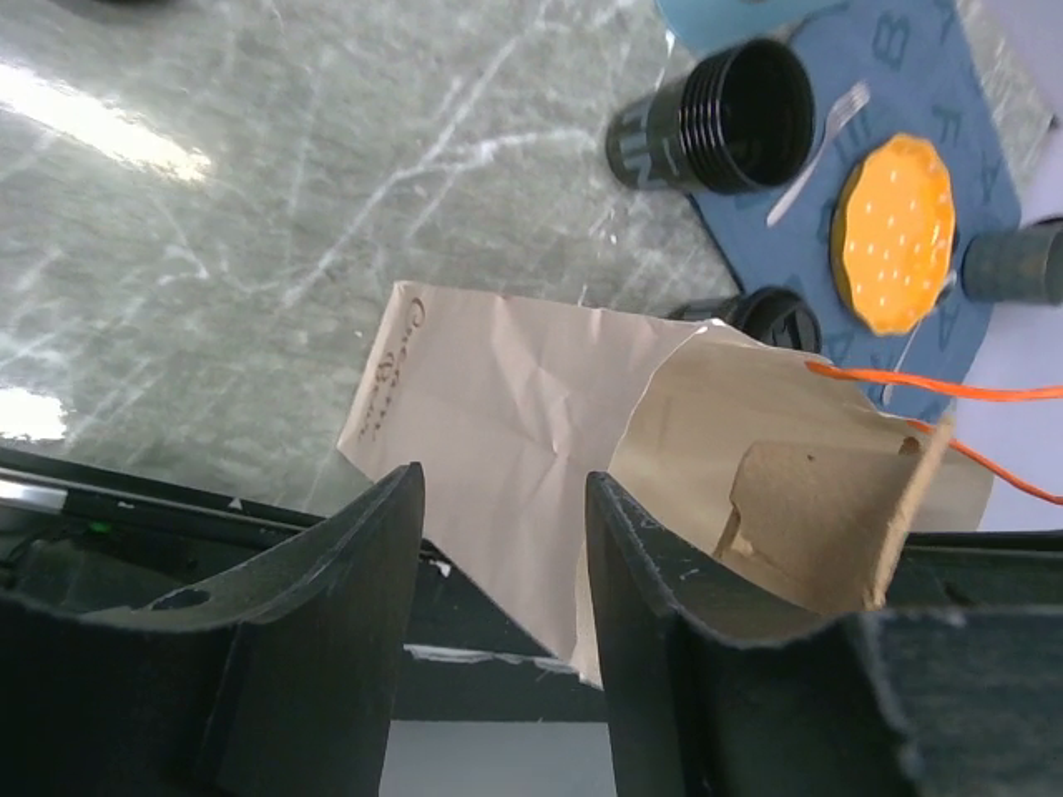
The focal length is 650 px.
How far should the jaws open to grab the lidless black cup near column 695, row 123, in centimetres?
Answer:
Approx. 7.6 cm
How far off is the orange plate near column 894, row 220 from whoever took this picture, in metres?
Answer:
Approx. 0.667 m
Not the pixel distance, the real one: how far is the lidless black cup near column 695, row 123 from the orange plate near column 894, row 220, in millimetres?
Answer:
Approx. 395 mm
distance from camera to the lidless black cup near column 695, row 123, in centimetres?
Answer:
Approx. 38.8 cm
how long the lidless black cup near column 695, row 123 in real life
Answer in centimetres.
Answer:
Approx. 13.6 cm
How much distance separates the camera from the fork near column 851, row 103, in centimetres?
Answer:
Approx. 60.6 cm
